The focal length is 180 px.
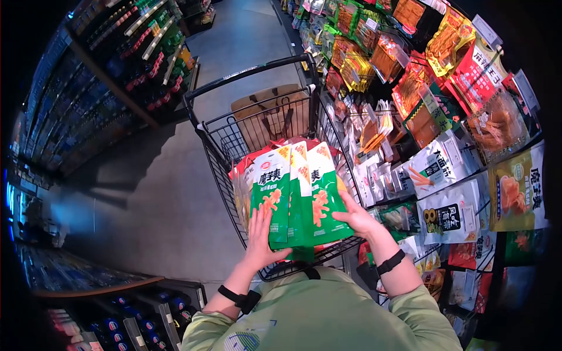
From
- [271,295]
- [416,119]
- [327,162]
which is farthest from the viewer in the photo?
[416,119]

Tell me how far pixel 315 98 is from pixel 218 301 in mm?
717

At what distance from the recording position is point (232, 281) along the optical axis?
1.207ft

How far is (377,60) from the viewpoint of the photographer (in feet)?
2.215

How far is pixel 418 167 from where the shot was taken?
480 mm

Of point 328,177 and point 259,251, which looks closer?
point 259,251

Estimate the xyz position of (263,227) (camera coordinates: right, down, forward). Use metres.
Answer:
(-0.047, 0.120, 0.429)

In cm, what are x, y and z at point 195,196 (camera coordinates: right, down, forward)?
(-85.4, 17.6, 162.9)

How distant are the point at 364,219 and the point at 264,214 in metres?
0.242

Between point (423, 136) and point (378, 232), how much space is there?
50.7 centimetres

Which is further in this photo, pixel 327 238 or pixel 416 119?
pixel 416 119

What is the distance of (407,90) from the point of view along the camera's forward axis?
1.938 feet

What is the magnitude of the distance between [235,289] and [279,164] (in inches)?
13.55

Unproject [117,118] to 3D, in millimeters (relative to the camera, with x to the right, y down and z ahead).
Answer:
(-2157, -779, 1509)

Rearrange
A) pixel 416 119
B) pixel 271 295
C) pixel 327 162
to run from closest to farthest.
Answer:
pixel 271 295 → pixel 327 162 → pixel 416 119

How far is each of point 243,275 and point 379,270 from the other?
316 mm

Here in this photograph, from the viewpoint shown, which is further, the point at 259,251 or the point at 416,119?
the point at 416,119

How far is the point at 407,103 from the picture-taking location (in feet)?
2.027

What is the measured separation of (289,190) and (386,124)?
2.034 feet

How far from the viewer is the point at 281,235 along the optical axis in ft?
1.353

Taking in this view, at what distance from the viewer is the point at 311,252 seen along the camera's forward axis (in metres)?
0.428

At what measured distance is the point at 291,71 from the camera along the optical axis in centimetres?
192.3

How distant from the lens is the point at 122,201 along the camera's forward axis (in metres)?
1.589
